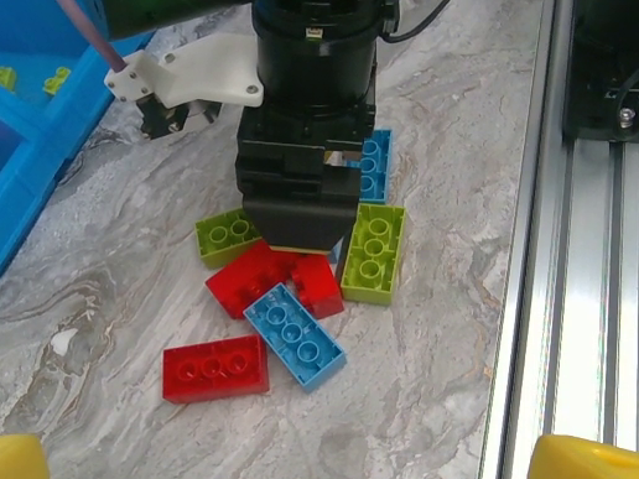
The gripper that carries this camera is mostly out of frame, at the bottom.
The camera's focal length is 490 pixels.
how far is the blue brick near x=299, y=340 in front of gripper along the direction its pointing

183 mm.

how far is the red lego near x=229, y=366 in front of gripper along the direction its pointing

178 mm.

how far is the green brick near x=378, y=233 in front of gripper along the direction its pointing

242 mm.

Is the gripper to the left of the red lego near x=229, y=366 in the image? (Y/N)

N.

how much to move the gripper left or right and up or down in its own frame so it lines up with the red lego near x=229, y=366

Left: 33 mm, down: 105 mm.

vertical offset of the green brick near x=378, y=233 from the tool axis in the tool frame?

Down: 41 mm.

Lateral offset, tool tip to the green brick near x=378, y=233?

Right: 63 mm.

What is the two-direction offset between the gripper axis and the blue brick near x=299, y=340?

Right: 9 mm, down: 89 mm.

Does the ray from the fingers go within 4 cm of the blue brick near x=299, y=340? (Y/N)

N.

